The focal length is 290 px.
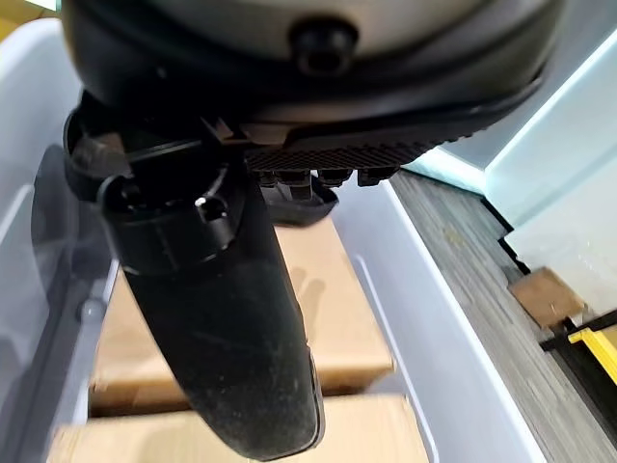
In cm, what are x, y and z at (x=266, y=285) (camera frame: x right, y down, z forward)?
(-1.0, 1.1, 6.9)

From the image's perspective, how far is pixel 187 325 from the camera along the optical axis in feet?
0.216

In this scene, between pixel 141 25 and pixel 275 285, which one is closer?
pixel 141 25

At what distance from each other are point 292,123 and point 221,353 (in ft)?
0.181

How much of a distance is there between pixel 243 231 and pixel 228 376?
4.0cm

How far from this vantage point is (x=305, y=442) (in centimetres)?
9.7

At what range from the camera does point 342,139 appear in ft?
0.185

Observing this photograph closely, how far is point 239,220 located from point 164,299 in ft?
0.077

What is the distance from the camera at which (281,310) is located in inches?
2.93

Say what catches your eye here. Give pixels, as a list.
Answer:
- cardboard [342,319]

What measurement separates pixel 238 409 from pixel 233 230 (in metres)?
0.054

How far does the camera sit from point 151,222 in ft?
0.177

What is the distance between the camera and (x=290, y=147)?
0.058 metres

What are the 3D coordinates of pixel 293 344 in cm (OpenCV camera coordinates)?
(-0.4, 2.9, 8.0)

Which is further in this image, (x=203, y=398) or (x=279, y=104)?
(x=203, y=398)

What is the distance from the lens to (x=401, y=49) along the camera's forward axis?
0.141 feet

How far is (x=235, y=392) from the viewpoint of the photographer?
78 mm
